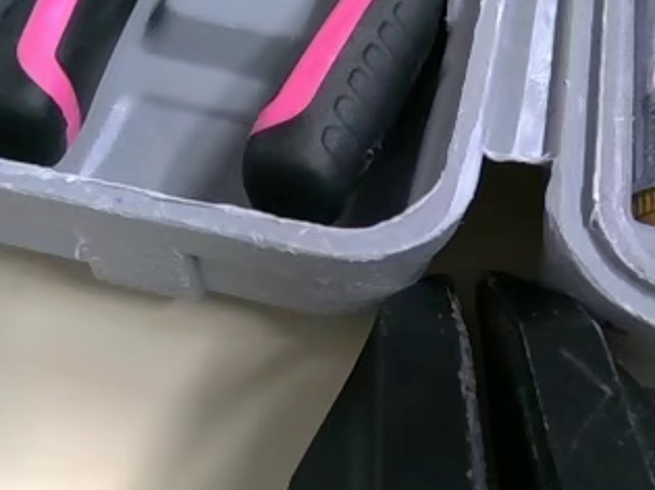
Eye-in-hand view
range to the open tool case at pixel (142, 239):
8 cm
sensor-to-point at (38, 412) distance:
9 cm
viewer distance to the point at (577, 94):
9 cm
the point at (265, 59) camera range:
11 cm
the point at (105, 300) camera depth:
10 cm
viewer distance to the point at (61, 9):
10 cm
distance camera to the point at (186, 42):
11 cm
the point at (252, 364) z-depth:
9 cm
